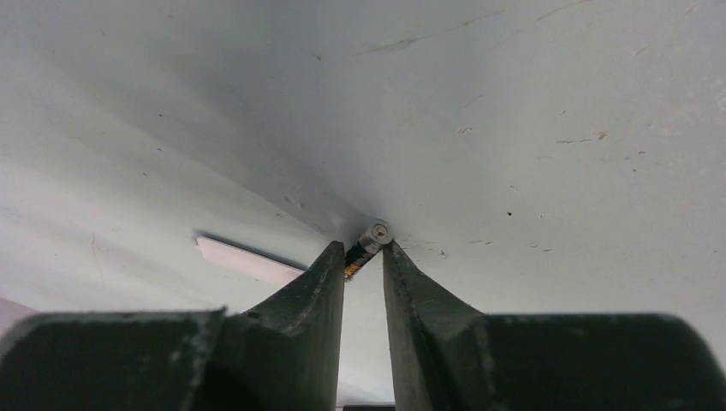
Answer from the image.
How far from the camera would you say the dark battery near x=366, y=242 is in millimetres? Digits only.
140
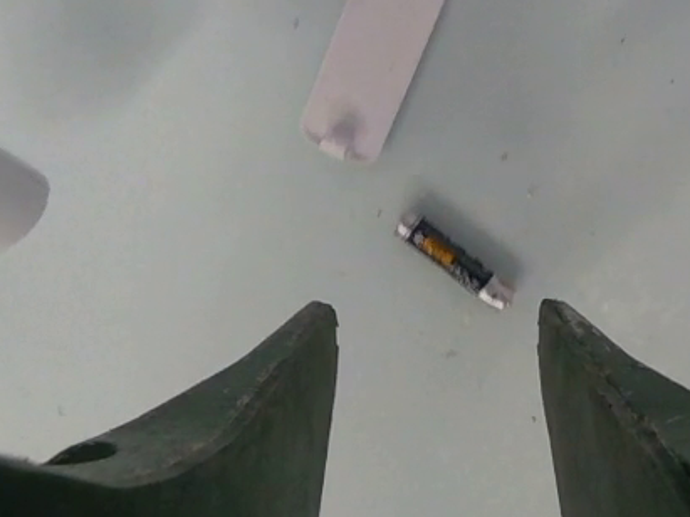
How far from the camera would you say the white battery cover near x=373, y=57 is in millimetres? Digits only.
223
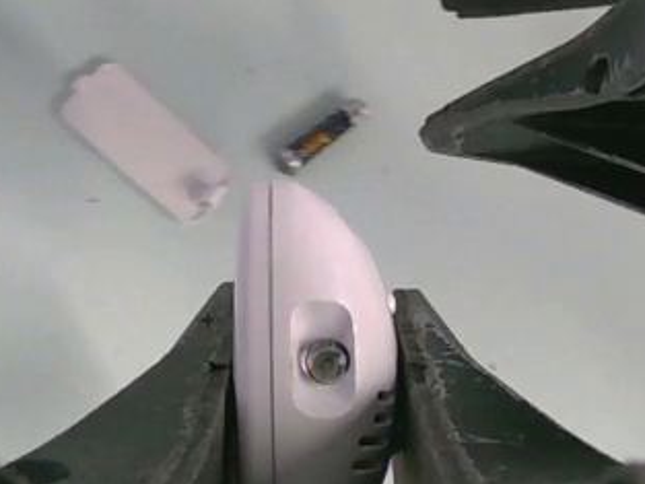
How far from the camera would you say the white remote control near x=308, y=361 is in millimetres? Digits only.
102
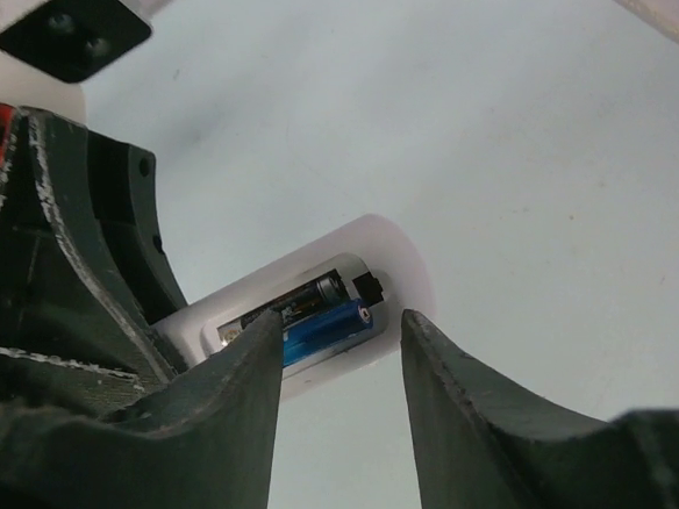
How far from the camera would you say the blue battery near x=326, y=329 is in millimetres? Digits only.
157
